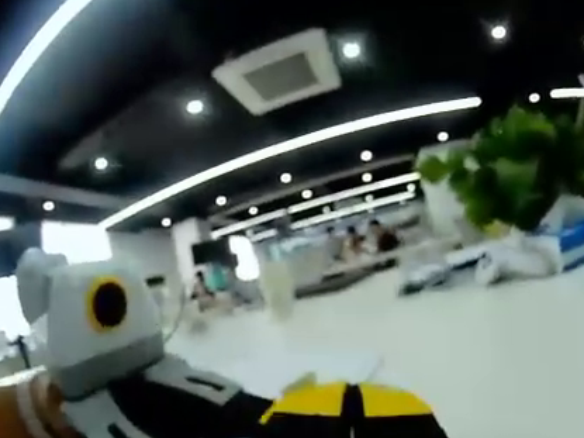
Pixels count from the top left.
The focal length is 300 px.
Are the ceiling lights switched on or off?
The ceiling lights are switched on.

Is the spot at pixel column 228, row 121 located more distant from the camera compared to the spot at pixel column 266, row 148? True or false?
False

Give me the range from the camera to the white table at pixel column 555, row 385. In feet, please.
0.3 feet

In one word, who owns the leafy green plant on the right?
Unknown

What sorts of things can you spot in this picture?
Ceiling lights, ceiling vent, green plant, white table, people, white device, black-and-yellow gripper

